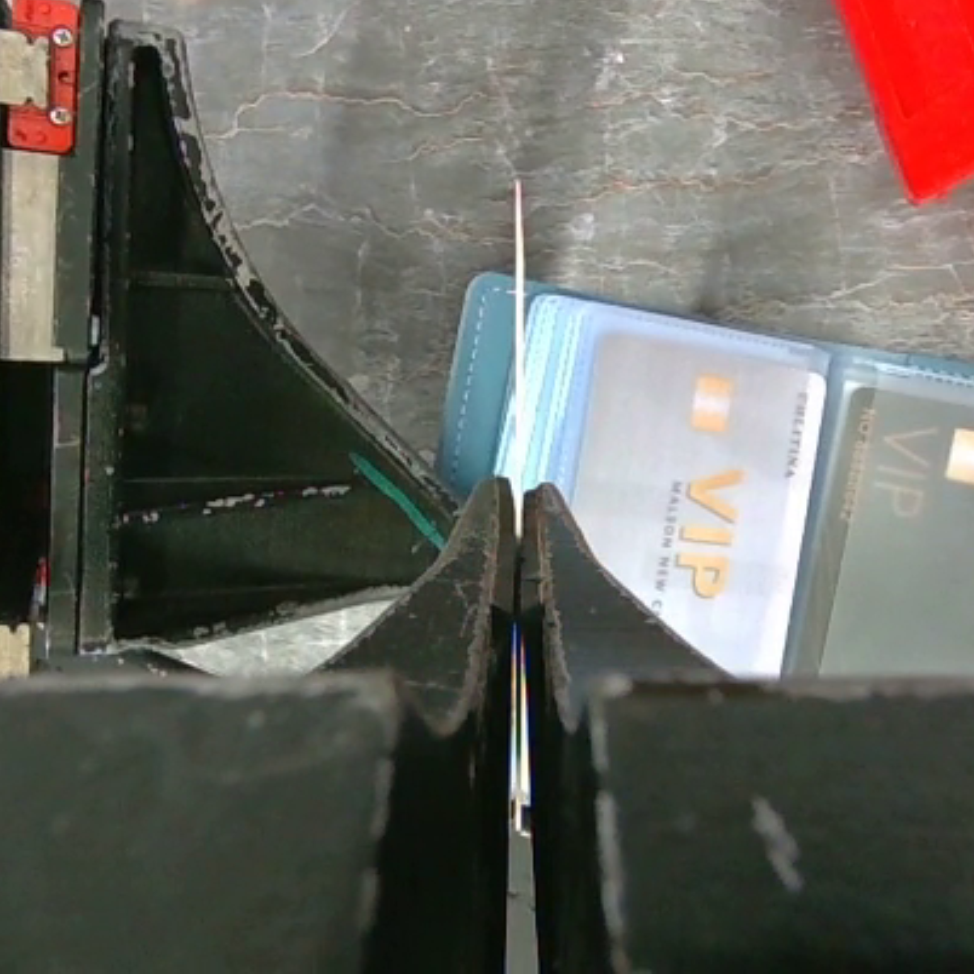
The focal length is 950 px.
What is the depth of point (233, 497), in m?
0.167
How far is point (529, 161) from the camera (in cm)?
23.8
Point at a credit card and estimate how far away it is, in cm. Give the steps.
Location: (694, 471)
Edge pixels: (572, 477), (804, 514)
Size in pixels = sqrt((804 - 572)**2 + (514 - 477)**2) = 235 px
Physical size ~ 5.0 cm
Distance = focal length * physical size / size in pixels = 950 * 5.0 / 235 = 20.2 cm
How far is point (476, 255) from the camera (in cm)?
24.0
